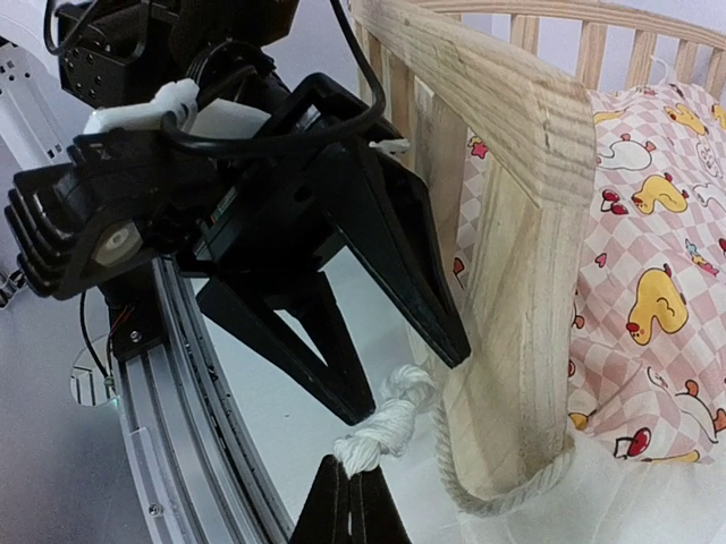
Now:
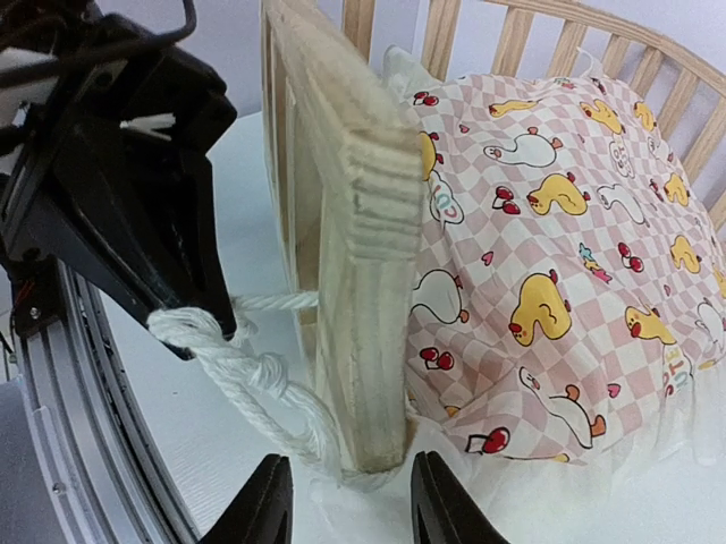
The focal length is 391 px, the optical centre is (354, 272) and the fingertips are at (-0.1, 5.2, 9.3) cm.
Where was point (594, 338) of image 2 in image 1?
[709, 331]
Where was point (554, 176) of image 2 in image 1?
[652, 177]
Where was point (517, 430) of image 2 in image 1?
[656, 429]
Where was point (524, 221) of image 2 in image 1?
[633, 220]
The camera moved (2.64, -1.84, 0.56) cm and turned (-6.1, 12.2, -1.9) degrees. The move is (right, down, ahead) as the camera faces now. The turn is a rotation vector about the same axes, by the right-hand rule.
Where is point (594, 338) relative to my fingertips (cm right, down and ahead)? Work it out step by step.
Match in image 1: (709, 331)
Lens distortion: too large to triangulate
Estimated depth ≈ 18.9 cm
Right of the camera ≈ 13.5 cm
Down from the camera ≈ 3.7 cm
Offset = (right, down, depth) − fingertips = (13.5, 3.7, 18.9) − (-0.1, 5.2, 9.3) = (13.6, -1.5, 9.6) cm
Between the fingers? no
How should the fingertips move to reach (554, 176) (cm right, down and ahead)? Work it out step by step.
Match in image 1: (652, 177)
Lens distortion: too large to triangulate
Estimated depth ≈ 24.9 cm
Right of the camera ≈ 14.3 cm
Down from the camera ≈ -6.9 cm
Offset = (right, down, depth) − fingertips = (14.3, -6.9, 24.9) − (-0.1, 5.2, 9.3) = (14.4, -12.1, 15.6) cm
Between the fingers? no
